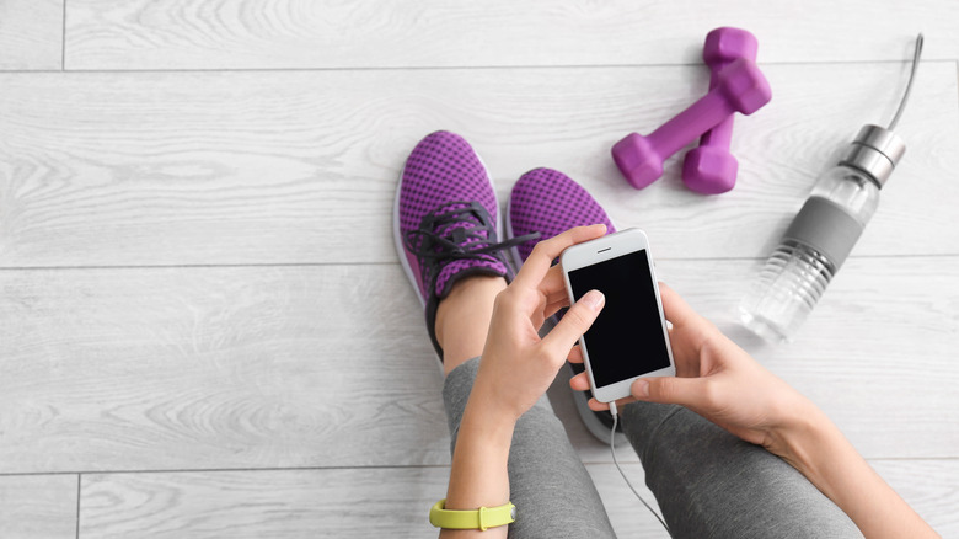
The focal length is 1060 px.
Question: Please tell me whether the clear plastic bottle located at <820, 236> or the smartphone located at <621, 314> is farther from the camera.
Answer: the clear plastic bottle

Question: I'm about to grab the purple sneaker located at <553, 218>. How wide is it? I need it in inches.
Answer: 4.0in

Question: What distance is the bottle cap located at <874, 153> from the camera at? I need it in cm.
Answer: 98.6cm

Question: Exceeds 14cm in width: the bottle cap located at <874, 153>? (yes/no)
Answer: no

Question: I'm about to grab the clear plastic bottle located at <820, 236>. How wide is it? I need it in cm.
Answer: 6.0cm

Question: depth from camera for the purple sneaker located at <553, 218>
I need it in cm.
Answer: 101.5cm

